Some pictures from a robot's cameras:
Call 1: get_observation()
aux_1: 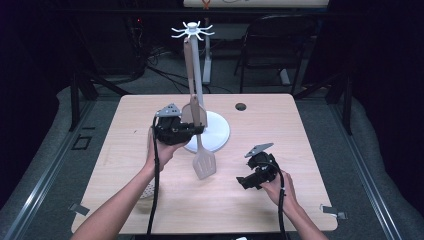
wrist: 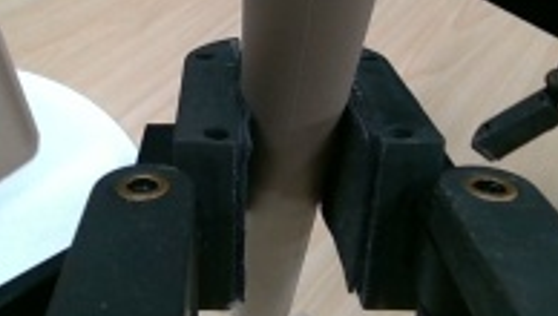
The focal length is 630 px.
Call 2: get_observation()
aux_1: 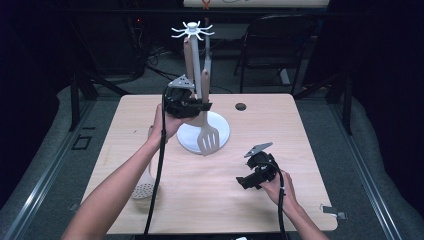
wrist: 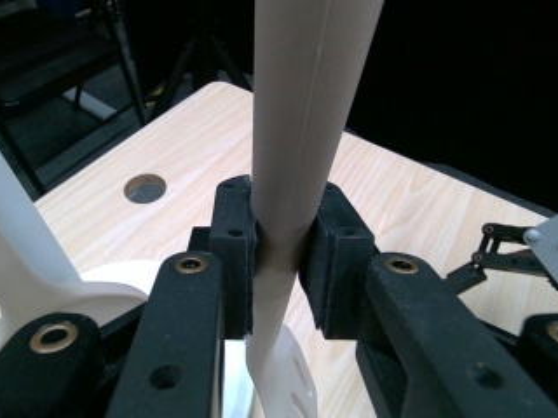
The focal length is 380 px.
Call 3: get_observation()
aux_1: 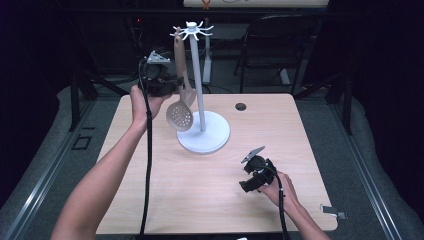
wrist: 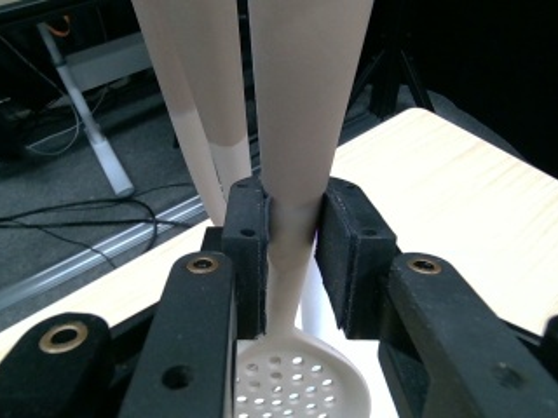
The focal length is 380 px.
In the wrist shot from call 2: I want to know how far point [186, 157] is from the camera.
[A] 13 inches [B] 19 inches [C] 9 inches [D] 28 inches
[B] 19 inches

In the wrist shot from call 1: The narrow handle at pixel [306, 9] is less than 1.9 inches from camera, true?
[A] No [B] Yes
[A] No

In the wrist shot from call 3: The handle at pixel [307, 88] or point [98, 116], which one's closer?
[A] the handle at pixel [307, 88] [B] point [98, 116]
[A] the handle at pixel [307, 88]

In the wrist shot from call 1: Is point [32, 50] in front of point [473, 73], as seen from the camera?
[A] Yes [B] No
[A] Yes

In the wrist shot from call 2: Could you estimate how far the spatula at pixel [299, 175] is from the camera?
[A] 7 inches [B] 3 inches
[B] 3 inches

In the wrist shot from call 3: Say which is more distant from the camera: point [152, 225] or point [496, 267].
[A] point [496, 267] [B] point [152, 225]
[B] point [152, 225]

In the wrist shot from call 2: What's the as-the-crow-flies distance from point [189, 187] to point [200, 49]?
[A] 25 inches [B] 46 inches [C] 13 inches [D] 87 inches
[B] 46 inches

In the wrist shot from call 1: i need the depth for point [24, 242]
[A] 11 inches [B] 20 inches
[A] 11 inches

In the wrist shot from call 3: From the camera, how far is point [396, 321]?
3 inches.

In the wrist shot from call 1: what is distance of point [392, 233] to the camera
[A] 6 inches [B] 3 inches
[B] 3 inches

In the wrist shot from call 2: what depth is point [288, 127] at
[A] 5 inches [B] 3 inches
[B] 3 inches

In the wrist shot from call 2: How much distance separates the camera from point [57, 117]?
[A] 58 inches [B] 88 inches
[A] 58 inches

